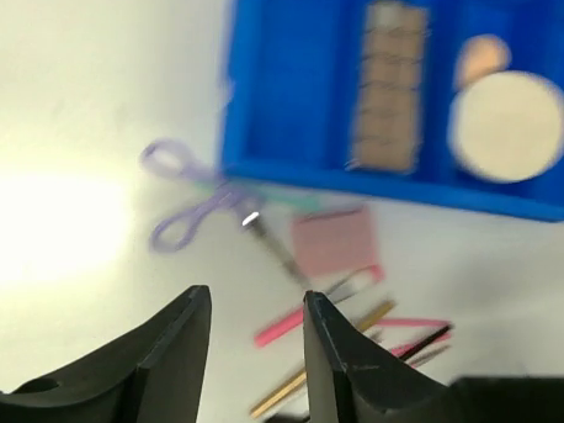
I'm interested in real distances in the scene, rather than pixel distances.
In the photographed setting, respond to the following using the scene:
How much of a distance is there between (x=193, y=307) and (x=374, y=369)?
0.189 ft

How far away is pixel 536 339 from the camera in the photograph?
46.4cm

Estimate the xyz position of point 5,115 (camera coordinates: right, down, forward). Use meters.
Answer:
(-0.198, -0.069, 0.346)

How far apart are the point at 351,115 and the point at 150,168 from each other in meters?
0.156

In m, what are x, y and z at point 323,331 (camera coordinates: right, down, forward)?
(0.009, 0.026, 0.105)

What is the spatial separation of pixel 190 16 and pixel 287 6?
78 millimetres

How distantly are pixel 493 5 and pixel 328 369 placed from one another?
456 mm

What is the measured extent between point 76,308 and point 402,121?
0.933 ft

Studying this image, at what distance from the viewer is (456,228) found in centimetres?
44.1

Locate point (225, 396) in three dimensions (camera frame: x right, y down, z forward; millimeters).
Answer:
(-46, 151, 385)

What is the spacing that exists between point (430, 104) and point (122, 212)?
26.0 centimetres

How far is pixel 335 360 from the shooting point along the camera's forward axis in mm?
87

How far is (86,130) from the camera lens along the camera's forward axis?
0.360m

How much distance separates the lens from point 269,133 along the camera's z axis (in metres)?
0.394

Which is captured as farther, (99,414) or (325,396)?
(325,396)

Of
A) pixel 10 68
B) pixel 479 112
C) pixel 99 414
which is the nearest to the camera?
pixel 99 414

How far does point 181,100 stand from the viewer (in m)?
0.378

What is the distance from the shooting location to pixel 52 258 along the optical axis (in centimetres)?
35.2

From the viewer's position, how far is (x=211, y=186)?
1.254 ft

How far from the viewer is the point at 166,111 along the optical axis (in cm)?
37.5

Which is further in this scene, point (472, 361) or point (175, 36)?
point (472, 361)

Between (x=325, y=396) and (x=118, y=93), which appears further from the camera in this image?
(x=118, y=93)

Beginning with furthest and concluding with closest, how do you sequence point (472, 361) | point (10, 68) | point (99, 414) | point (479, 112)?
point (472, 361)
point (479, 112)
point (10, 68)
point (99, 414)
